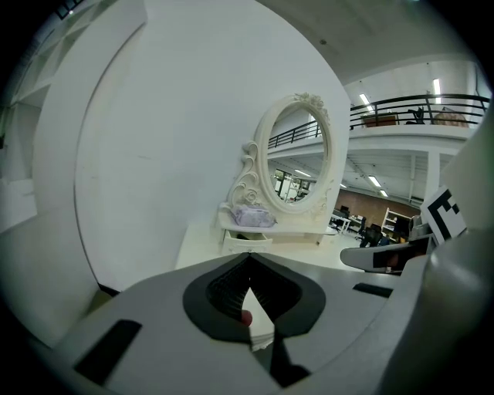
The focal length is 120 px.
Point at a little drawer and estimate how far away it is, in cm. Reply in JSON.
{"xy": [247, 241], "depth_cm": 34.9}
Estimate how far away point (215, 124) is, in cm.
43.5
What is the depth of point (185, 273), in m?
0.067
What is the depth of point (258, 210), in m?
0.434
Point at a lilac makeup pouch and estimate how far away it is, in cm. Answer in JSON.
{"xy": [253, 217], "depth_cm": 41.8}
